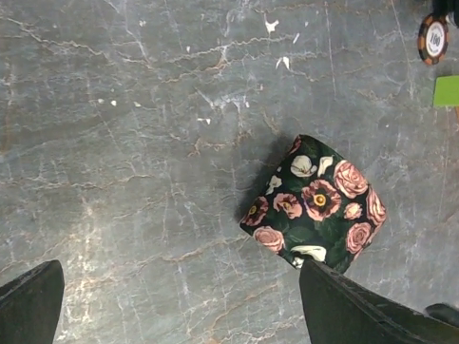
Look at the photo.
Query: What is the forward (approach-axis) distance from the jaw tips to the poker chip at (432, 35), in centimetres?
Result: around 25.1 centimetres
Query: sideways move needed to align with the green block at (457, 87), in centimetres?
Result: 23.3 centimetres to the right
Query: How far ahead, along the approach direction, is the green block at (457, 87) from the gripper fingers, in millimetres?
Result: around 222 millimetres
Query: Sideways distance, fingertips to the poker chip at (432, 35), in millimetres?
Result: 209 millimetres to the right
